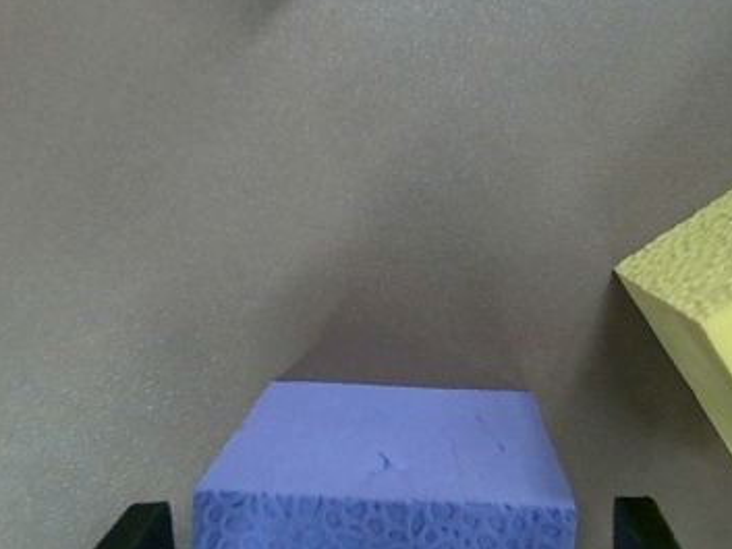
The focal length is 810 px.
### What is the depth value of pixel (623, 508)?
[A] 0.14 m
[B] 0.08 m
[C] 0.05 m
[A] 0.14 m

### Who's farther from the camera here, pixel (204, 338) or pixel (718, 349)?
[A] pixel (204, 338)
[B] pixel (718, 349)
[A] pixel (204, 338)

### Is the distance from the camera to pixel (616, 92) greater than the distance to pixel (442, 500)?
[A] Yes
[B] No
[A] Yes

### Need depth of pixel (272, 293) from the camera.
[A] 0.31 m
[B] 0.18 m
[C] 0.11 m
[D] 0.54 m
[B] 0.18 m

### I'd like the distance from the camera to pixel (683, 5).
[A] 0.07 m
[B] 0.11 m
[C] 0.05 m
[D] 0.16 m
[D] 0.16 m

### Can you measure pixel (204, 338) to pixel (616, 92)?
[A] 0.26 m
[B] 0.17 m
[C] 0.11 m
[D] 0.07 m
[C] 0.11 m

